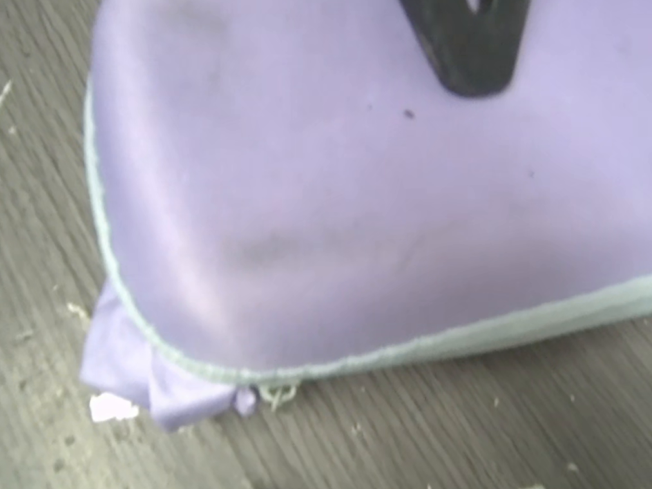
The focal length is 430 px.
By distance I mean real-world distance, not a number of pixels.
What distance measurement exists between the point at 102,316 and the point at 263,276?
0.046 metres

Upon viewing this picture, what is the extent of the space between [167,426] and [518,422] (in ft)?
0.269

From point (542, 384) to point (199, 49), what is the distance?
109 millimetres

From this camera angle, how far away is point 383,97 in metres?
0.092

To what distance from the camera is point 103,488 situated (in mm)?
99

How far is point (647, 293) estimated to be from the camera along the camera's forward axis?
0.298 feet

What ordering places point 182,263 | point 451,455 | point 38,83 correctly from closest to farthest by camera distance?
point 182,263, point 451,455, point 38,83

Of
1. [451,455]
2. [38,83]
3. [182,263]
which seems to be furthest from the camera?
[38,83]

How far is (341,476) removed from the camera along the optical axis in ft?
0.322

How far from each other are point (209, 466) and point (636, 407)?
10.8cm

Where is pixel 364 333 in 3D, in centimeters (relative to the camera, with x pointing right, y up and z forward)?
(0.8, -1.6, 8.3)

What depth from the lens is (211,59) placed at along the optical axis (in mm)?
94

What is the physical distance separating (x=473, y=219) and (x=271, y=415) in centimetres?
6.4

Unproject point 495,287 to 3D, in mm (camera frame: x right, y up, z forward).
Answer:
(35, -8, 86)

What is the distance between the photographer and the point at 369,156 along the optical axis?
0.087 metres

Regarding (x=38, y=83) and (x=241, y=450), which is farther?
(x=38, y=83)

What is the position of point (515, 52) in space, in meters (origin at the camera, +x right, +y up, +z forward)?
(0.042, 0.039, 0.094)

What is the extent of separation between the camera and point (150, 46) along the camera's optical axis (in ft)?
0.310

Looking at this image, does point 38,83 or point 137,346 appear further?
point 38,83

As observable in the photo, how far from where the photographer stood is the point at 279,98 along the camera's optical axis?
91mm

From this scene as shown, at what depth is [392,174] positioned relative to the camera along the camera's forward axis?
0.086 metres
